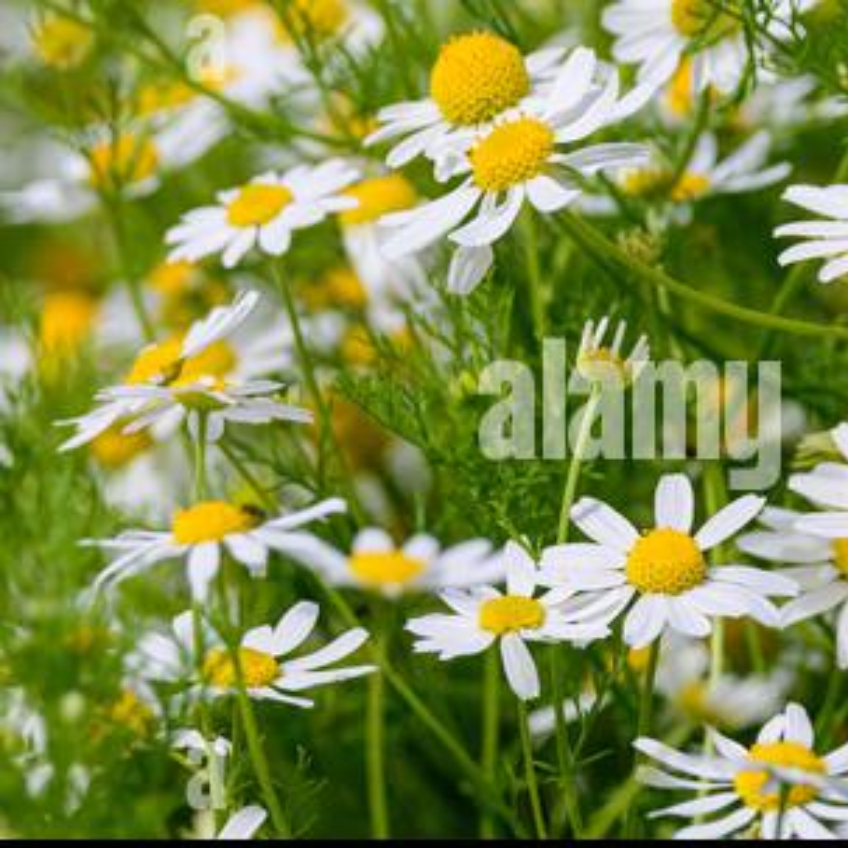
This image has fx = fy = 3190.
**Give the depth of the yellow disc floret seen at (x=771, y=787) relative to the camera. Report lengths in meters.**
0.251 m

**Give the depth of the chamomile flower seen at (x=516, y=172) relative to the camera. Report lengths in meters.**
0.269 m

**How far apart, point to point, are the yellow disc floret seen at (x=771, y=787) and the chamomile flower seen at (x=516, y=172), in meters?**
0.057 m

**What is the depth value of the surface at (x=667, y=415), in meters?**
0.287 m

